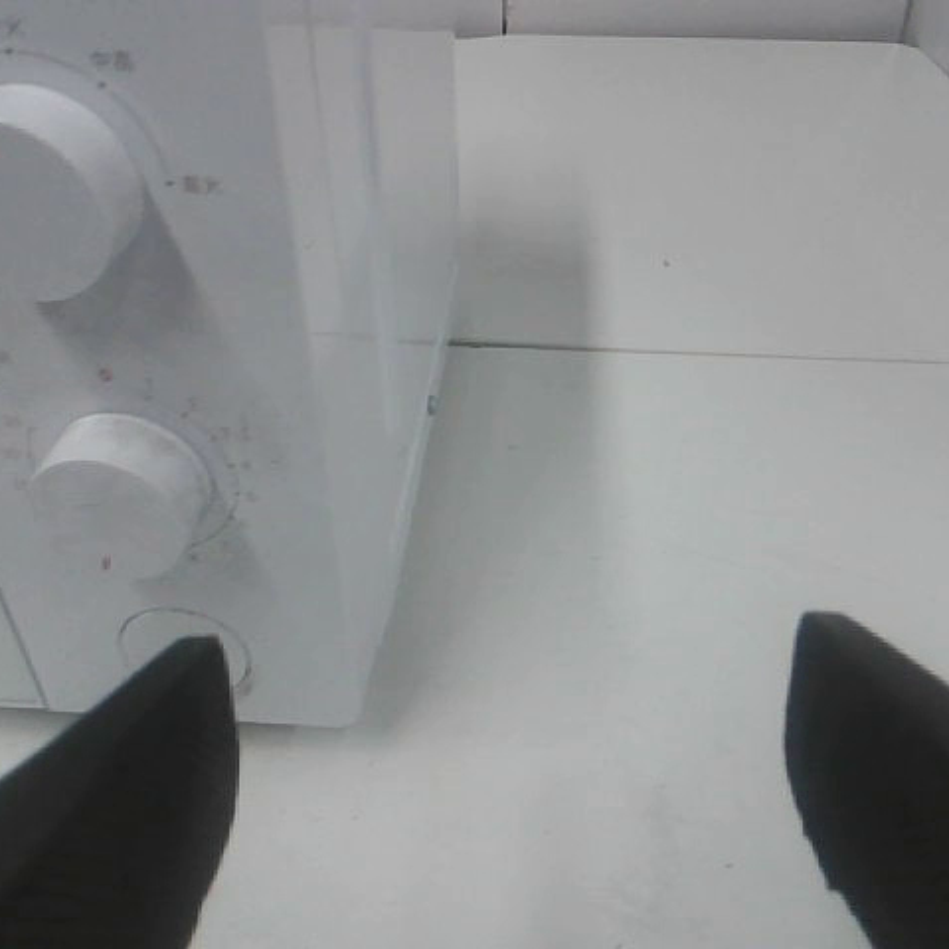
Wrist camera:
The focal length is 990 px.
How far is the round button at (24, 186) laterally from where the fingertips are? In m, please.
left: 0.080 metres
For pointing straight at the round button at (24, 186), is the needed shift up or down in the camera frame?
up
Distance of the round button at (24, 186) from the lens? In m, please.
around 0.173 metres
